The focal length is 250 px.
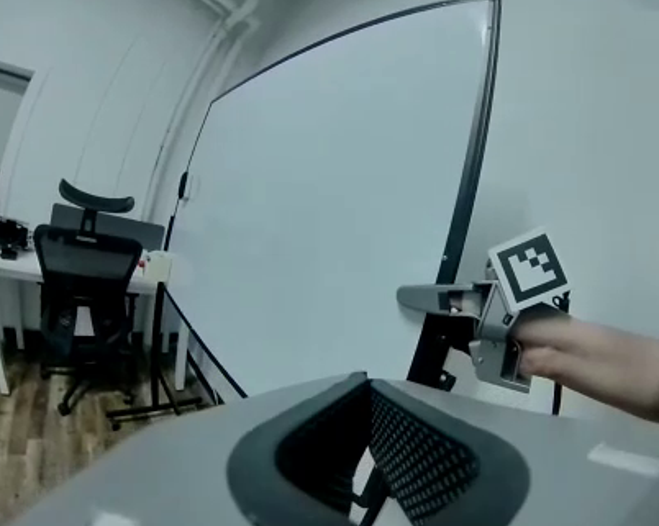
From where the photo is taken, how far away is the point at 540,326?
0.174 m

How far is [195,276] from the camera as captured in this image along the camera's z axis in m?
0.761

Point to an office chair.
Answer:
(89, 272)

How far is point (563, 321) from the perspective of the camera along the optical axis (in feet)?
0.545

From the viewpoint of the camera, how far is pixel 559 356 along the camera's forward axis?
0.166m

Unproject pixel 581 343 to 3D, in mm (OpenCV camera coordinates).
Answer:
(232, 79, 155)

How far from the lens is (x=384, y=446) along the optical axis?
0.087m

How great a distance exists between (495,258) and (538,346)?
97mm

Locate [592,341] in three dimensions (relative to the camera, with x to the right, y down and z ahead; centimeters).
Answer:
(24.4, 7.8, 15.0)

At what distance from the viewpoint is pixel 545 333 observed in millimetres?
172

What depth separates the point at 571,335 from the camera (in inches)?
6.31

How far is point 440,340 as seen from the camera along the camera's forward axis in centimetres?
26.5
